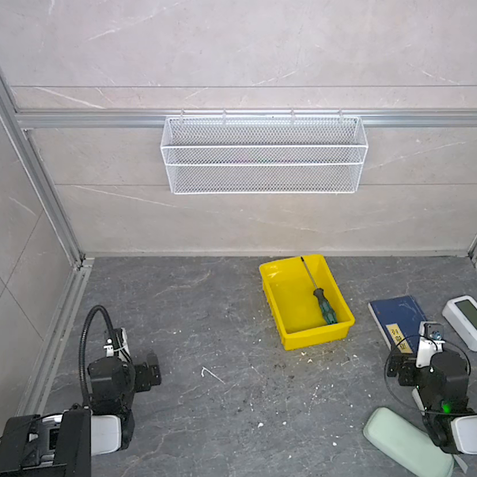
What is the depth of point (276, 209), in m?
1.15
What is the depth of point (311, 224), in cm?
119.4
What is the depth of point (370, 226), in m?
1.20
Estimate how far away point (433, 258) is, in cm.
123.8
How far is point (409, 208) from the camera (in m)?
1.15
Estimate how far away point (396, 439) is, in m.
0.86
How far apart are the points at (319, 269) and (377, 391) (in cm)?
35.7
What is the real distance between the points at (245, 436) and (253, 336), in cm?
25.6
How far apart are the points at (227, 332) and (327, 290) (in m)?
0.28
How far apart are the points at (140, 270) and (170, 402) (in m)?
0.43
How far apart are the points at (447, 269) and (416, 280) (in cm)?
10.6
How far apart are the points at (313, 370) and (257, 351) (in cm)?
14.3
